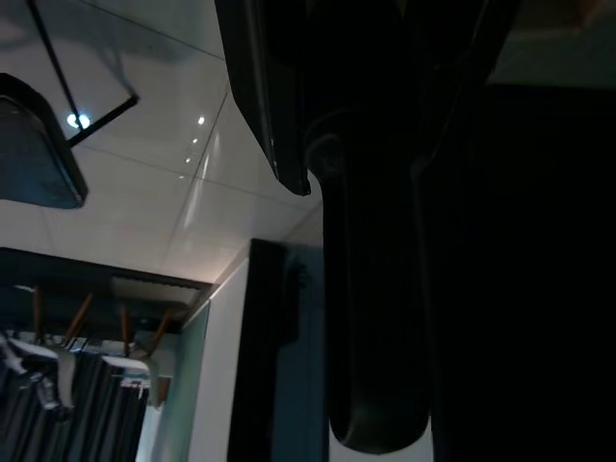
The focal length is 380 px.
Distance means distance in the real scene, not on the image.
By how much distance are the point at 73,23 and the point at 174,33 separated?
0.741 ft

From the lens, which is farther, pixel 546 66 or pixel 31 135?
pixel 546 66

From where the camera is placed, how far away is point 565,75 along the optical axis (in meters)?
0.947

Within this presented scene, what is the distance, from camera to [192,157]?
1.289 meters

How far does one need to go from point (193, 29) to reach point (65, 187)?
0.453 m

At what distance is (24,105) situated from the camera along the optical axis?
595mm

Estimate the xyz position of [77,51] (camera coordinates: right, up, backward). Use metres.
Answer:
(-0.564, 0.455, -0.926)

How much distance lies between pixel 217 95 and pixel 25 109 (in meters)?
0.519

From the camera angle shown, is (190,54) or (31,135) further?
(190,54)

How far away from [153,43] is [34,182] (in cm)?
41.9

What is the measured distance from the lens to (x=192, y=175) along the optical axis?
1.385 meters

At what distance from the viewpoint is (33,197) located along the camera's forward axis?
2.745ft

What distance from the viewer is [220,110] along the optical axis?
1.094 metres

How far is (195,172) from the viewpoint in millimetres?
1367

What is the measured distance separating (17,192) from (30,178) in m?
0.091

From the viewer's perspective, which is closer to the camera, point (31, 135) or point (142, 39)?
point (31, 135)

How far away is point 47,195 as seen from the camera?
828 millimetres

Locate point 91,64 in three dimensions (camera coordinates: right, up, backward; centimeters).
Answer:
(-54.6, 43.8, -95.6)

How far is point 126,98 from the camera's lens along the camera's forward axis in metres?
1.058

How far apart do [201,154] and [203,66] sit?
364mm

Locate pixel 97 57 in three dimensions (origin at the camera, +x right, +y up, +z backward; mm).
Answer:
(-522, 447, -939)
